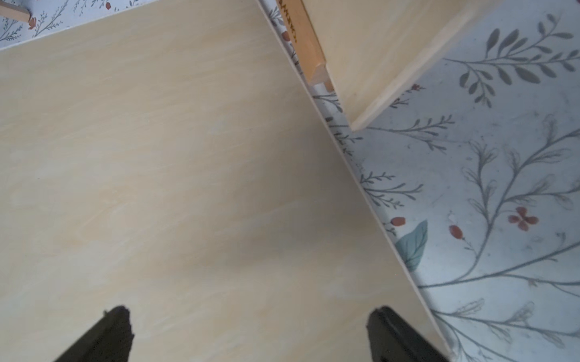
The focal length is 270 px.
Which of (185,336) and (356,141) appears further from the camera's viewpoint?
(356,141)

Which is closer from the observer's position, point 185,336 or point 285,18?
point 185,336

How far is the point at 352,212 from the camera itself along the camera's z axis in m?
0.19

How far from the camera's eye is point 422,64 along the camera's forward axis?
104 millimetres

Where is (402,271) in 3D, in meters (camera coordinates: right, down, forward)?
(0.068, 0.052, 0.181)

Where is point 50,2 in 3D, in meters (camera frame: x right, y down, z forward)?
(-0.294, -0.206, 0.285)

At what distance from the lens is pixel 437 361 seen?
0.258 feet

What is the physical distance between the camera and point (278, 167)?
7.63 inches

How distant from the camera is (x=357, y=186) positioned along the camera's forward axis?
19.0 cm

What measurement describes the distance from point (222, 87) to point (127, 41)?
10.2cm

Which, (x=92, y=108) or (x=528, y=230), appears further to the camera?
(x=92, y=108)

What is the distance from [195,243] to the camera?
17.8 centimetres

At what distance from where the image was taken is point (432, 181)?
0.18 m

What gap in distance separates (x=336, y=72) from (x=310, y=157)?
0.06 metres

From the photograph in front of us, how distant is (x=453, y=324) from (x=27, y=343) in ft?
0.84

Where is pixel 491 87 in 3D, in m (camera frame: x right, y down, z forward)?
(0.122, -0.054, 0.182)

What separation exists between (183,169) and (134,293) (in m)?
0.08

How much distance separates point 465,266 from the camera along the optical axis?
6.94 inches

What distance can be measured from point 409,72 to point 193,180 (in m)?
0.14

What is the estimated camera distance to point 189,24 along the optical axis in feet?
0.73

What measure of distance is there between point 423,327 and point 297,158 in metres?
0.12
